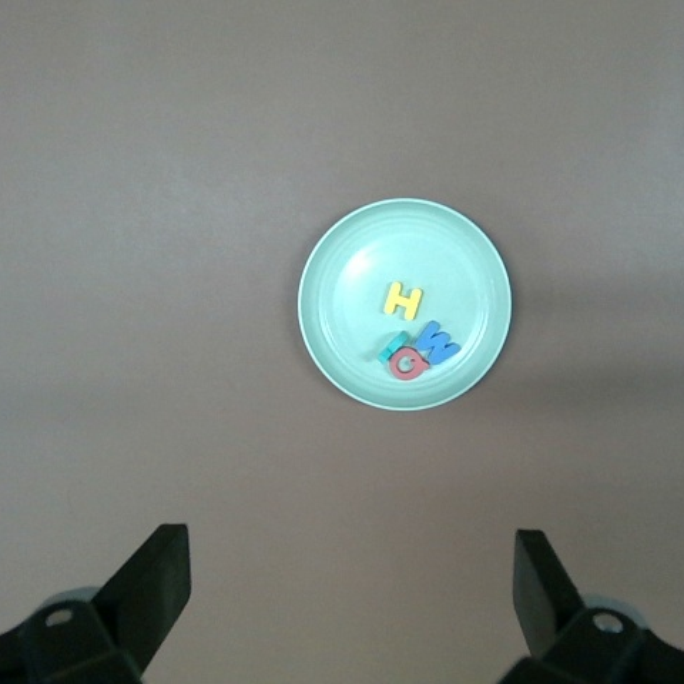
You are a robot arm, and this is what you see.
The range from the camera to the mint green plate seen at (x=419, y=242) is 20.8 inches.
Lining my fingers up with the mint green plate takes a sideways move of 1.6 inches to the right.
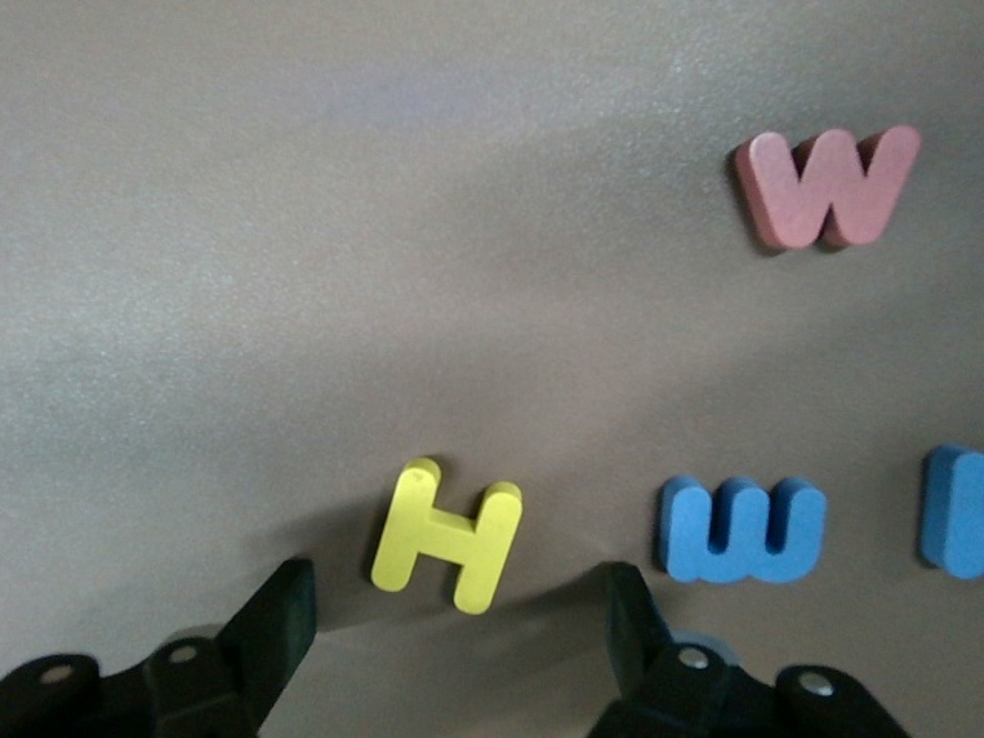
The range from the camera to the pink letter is 4.9 inches.
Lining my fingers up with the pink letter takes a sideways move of 3.4 inches to the right.
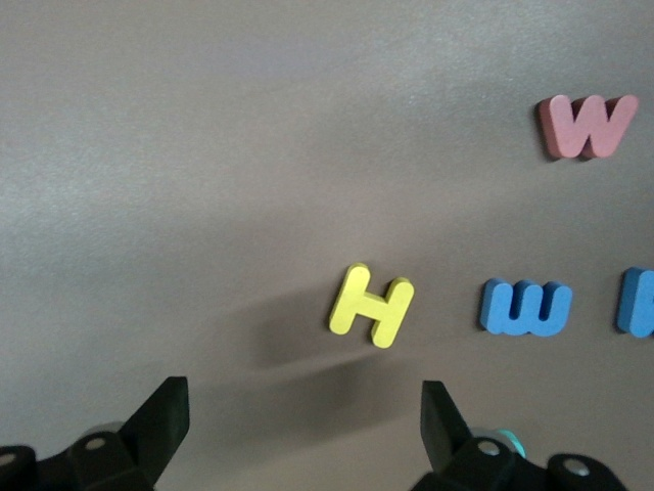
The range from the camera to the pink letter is 6.2 inches.
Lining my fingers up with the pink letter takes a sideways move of 4.6 inches to the right.
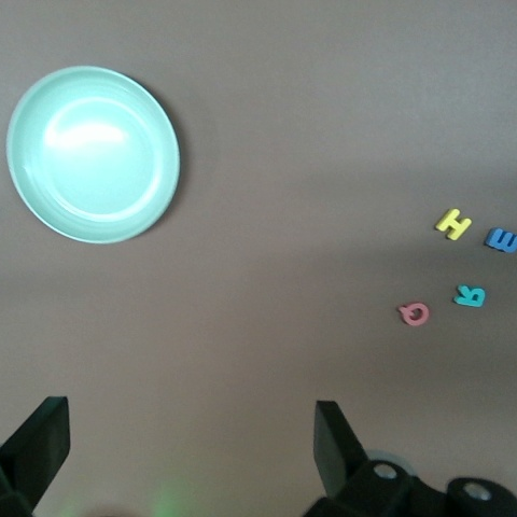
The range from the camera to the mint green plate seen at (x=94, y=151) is 19.7 inches.
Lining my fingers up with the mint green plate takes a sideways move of 5.5 inches to the left.
